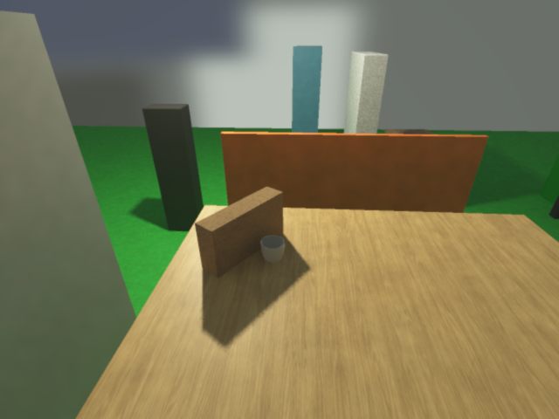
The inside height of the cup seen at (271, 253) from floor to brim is 39 mm.
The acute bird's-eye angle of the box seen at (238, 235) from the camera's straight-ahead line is 39 degrees.
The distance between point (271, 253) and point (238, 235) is 83 mm.
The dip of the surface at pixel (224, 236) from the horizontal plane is 90 degrees.
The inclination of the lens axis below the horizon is 29 degrees.
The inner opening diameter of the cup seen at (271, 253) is 49 mm.
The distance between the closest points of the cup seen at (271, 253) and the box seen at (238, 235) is 15 mm.
